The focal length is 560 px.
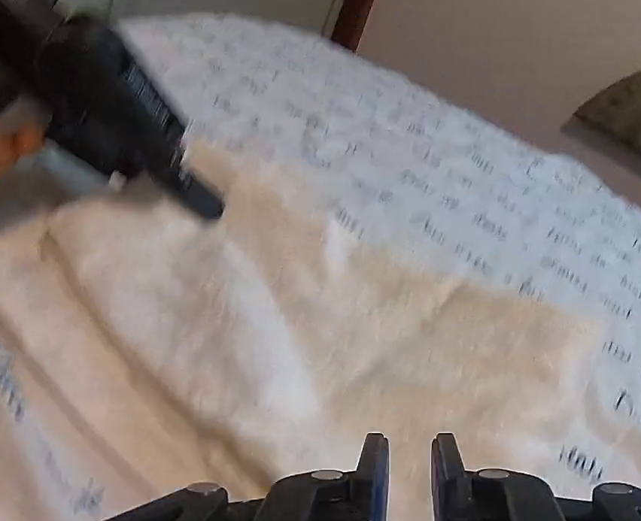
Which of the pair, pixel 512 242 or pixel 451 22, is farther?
pixel 451 22

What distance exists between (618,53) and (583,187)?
0.904 meters

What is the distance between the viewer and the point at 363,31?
5.721 feet

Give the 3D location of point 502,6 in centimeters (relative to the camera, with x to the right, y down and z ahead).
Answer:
(49.1, -74.7, 144.2)

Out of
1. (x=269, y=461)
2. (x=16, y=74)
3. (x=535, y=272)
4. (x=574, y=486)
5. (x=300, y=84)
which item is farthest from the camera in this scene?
(x=300, y=84)

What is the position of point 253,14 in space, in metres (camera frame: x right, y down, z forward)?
(-0.209, -0.700, 1.492)

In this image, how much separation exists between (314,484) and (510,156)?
1.994 ft

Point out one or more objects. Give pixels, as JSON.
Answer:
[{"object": "pants", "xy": [280, 339]}]

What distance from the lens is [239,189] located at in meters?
0.320

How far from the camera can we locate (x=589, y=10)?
1.289 metres

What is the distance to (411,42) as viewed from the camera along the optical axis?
1657mm

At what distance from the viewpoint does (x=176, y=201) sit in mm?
281

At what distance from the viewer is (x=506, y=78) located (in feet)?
4.894

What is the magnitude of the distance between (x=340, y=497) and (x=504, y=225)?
0.402m

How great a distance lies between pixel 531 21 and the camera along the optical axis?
1.402m

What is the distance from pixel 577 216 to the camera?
52.9 cm

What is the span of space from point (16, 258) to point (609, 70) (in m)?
1.475

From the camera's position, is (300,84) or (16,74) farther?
(300,84)
